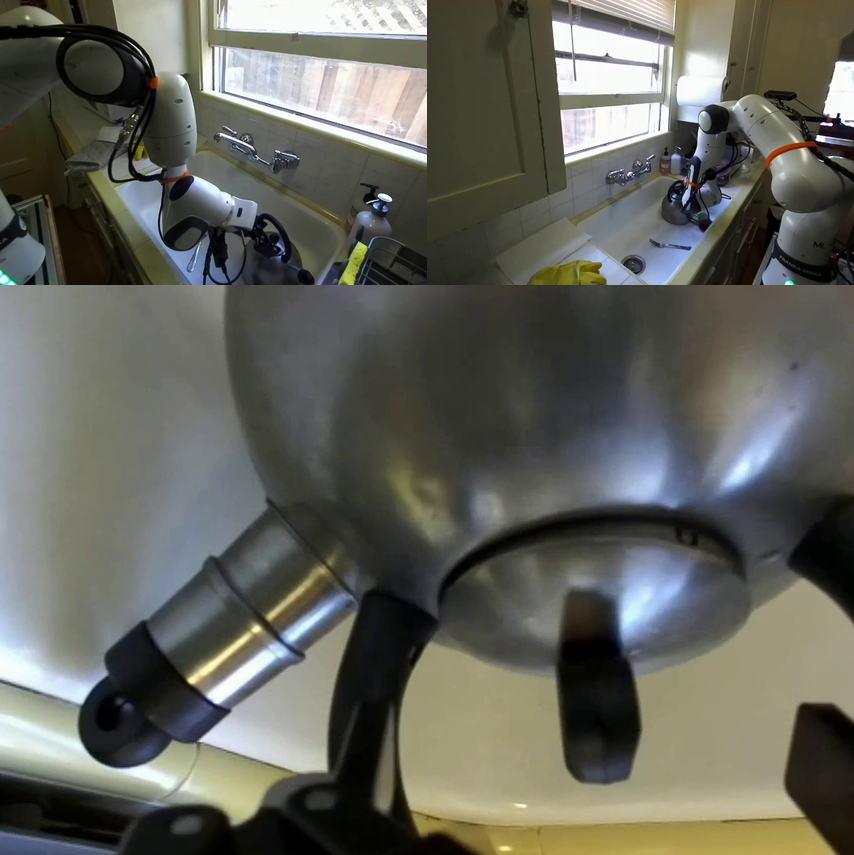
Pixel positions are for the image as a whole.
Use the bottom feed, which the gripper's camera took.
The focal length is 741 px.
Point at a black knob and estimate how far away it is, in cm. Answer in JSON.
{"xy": [600, 721], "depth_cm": 16.0}
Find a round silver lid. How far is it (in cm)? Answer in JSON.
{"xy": [495, 598], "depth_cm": 16.2}
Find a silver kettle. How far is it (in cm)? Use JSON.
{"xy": [585, 395], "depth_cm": 13.4}
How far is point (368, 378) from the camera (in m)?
0.14
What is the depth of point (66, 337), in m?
0.22
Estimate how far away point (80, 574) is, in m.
0.22
